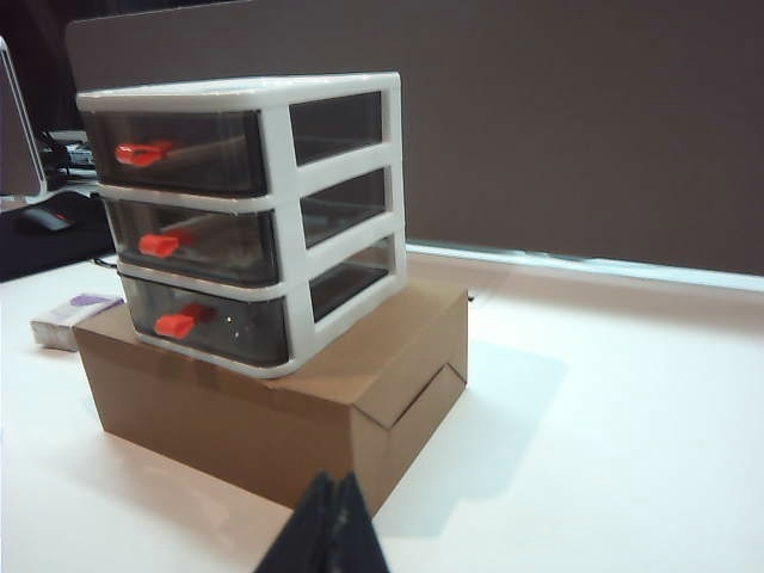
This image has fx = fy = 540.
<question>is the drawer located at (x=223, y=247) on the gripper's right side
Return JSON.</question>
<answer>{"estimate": false}</answer>
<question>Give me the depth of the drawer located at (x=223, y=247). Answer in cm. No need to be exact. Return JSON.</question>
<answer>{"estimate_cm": 30}</answer>
